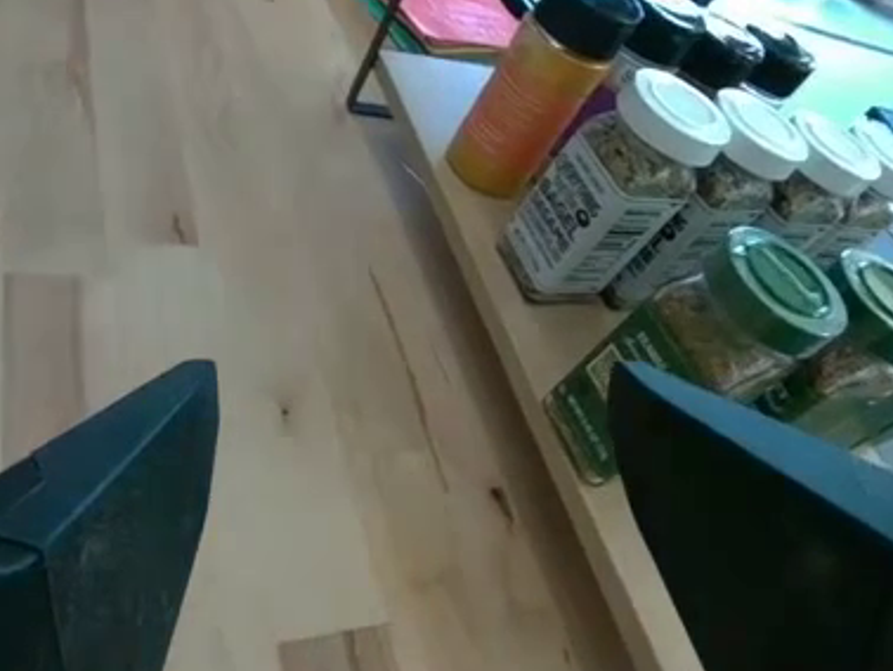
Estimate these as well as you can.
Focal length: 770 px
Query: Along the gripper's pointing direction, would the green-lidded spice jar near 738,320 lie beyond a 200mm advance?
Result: no
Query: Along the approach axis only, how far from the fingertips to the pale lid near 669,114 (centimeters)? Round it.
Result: 20cm
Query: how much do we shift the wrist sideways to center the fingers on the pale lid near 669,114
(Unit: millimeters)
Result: 114mm right
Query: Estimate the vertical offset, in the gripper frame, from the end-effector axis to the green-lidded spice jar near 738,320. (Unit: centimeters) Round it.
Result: 5cm down
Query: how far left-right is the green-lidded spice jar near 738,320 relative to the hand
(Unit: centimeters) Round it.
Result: 12cm right
